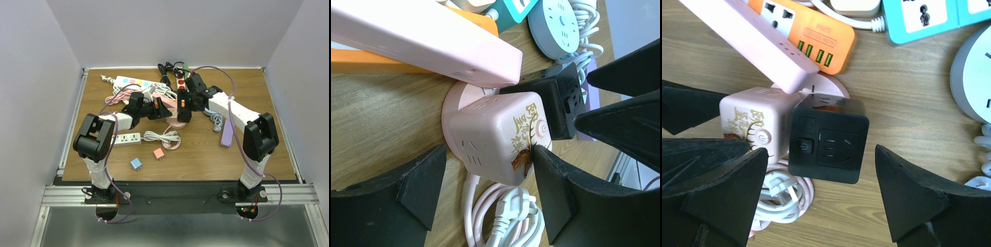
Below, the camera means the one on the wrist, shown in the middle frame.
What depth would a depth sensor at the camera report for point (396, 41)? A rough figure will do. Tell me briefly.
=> Roughly 11 cm from the viewpoint.
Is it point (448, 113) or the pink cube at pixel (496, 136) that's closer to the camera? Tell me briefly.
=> Should be the pink cube at pixel (496, 136).
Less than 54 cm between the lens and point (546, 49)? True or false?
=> True
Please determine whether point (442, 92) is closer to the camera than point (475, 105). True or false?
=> False
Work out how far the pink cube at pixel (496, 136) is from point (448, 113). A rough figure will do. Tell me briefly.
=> It's about 7 cm.
